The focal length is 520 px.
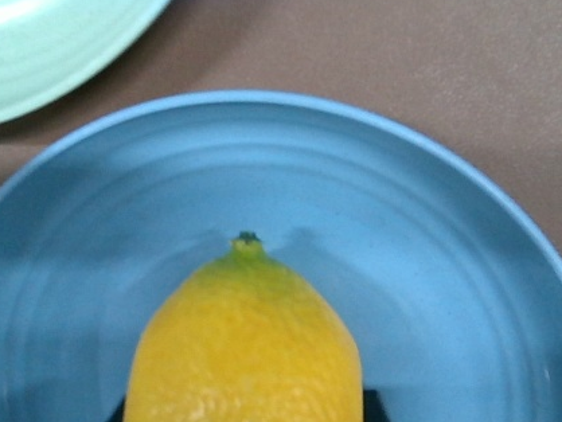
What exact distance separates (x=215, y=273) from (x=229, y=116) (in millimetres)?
41

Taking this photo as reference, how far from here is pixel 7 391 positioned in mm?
159

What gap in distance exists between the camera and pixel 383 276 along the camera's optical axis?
0.147 metres

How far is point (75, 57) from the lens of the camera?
13.6cm

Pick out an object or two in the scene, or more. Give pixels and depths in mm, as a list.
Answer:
- lemon [244, 395]: 103 mm
- blue plate [499, 340]: 142 mm

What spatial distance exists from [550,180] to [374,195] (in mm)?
52

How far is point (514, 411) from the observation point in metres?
0.144

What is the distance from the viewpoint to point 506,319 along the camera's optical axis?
139 mm

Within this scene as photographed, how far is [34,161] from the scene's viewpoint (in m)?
0.137

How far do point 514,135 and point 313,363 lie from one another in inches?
3.42

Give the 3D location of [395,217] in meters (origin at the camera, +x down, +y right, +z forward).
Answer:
(0.002, 0.031, 0.140)

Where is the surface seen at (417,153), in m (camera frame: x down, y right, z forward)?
(-0.015, 0.035, 0.135)

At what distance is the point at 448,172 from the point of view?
13.6 centimetres

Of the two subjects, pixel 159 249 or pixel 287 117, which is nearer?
pixel 287 117

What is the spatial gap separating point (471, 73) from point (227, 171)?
0.073 metres

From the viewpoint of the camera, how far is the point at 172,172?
0.479 feet
